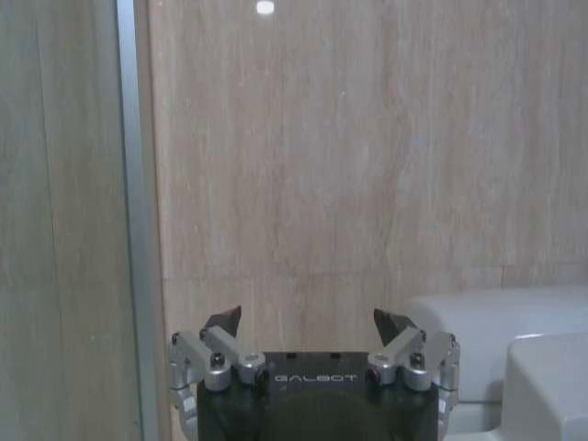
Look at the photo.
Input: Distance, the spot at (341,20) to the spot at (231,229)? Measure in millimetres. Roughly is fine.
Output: I get 306 mm.
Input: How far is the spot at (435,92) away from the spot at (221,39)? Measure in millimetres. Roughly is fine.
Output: Close to 351 mm.
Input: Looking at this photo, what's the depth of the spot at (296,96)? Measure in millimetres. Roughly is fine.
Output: I'd say 478 mm.
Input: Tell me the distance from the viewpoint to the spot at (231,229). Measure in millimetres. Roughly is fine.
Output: 487 mm from the camera.
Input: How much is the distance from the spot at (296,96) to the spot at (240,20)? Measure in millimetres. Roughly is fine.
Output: Straight line: 125 mm.
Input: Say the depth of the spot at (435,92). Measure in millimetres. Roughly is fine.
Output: It's about 489 mm away.
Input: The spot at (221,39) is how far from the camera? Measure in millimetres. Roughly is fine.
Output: 475 mm from the camera.
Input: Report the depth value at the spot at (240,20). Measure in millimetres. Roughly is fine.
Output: Around 473 mm.
